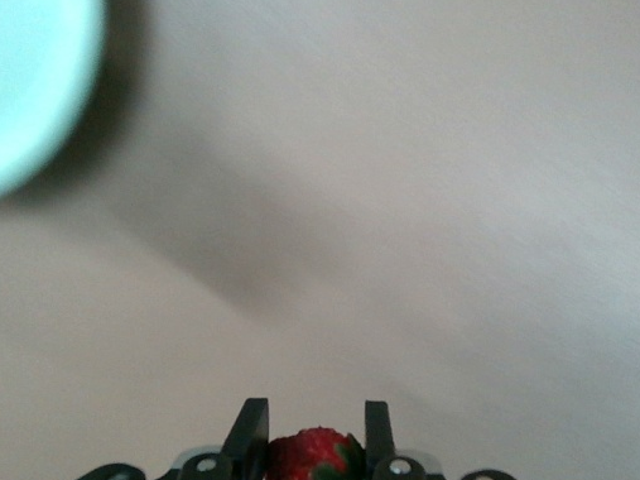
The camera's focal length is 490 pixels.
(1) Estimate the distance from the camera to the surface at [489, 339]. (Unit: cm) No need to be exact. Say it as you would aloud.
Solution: twenty-five centimetres
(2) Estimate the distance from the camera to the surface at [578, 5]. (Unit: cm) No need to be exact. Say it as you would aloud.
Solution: twenty-one centimetres
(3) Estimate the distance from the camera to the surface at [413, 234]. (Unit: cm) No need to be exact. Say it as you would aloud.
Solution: twenty-four centimetres
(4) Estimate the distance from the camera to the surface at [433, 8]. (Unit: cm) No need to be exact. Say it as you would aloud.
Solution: twenty-one centimetres
